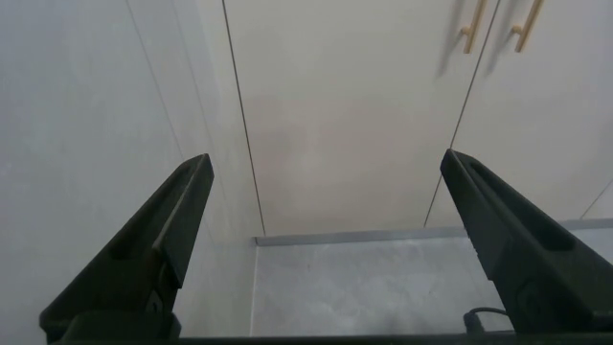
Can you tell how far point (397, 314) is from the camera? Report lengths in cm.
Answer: 74.1 cm
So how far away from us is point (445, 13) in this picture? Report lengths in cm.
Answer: 45.8 cm
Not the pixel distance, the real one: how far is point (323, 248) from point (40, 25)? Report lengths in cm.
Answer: 79.2 cm
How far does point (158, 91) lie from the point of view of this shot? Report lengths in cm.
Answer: 28.5 cm
